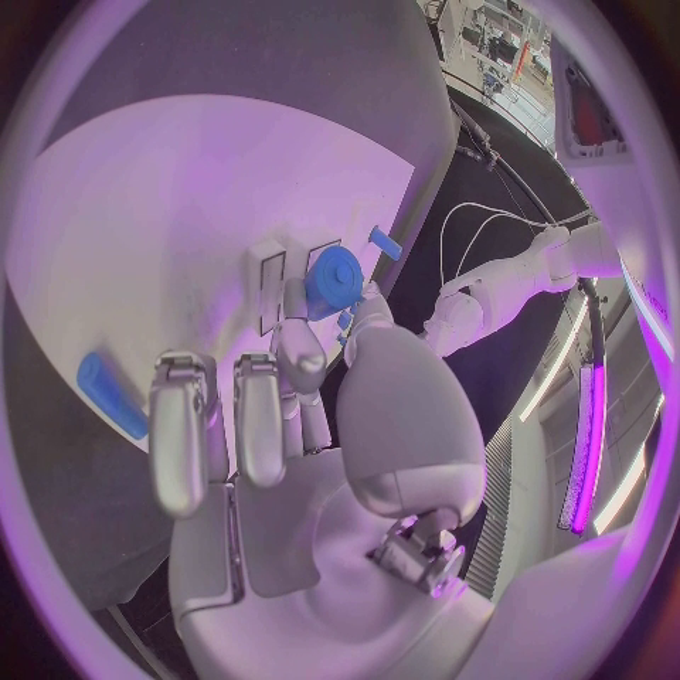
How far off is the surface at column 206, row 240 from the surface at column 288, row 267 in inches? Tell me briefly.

Approximately 2.2 inches.

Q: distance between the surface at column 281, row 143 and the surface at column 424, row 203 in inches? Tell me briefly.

They're about 20.0 inches apart.

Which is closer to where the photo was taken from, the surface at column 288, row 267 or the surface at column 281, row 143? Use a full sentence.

It looks like the surface at column 281, row 143 is nearer.

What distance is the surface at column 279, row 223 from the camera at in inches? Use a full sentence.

The camera is 4.2 inches from the surface at column 279, row 223.

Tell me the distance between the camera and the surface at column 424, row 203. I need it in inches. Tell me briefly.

It's roughly 17.4 inches from the lens.

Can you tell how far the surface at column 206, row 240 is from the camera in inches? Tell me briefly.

Close to 2.9 inches.

